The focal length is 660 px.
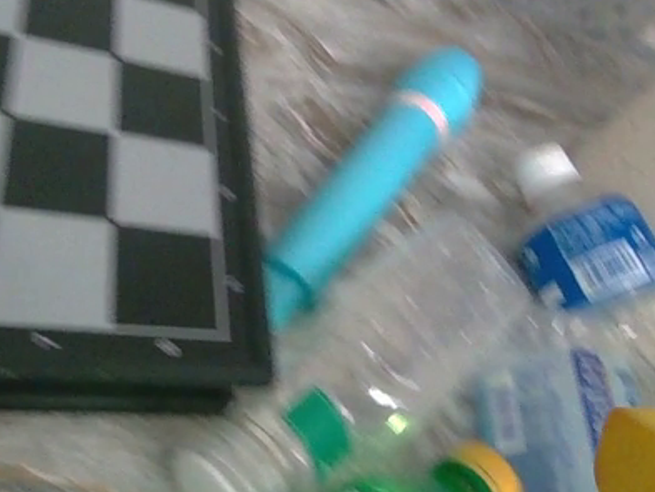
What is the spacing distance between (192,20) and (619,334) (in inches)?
9.90

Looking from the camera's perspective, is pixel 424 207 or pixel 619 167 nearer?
pixel 424 207

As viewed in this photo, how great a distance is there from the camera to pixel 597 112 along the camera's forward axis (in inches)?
20.56

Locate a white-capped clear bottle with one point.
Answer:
[265,461]

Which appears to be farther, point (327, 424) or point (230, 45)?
point (230, 45)

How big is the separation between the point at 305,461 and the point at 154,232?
0.310 ft

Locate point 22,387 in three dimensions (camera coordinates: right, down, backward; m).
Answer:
(-0.101, 0.047, -0.211)

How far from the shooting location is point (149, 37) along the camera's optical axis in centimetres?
27.6

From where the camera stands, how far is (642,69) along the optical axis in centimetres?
60.1

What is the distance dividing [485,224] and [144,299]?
0.768 feet

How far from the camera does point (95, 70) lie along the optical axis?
0.832ft

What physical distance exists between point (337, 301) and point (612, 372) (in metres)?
0.13

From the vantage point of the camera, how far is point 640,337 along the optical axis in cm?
33.2

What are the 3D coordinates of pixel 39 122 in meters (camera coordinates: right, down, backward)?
(-0.107, -0.046, -0.231)

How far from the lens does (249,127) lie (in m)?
0.28

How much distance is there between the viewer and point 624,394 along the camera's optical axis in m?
0.29

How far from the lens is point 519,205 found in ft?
1.37

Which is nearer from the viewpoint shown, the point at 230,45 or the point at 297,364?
the point at 297,364
